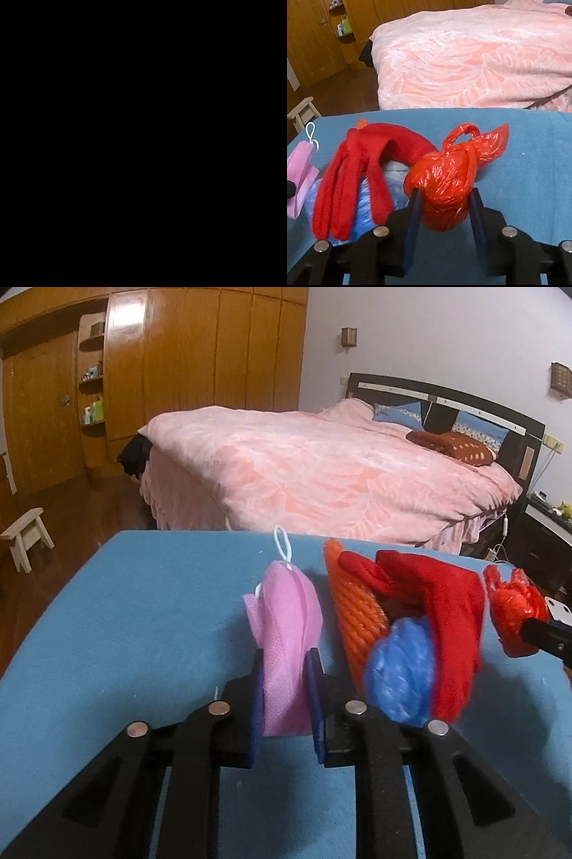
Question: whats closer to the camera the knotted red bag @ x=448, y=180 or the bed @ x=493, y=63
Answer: The knotted red bag

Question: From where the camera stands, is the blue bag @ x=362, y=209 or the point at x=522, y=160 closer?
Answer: The blue bag @ x=362, y=209

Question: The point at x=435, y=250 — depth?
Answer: 15.3cm

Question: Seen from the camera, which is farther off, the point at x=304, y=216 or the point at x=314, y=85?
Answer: The point at x=314, y=85

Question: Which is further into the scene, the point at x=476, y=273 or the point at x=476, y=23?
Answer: The point at x=476, y=23

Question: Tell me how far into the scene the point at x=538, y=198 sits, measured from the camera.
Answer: 16.1cm

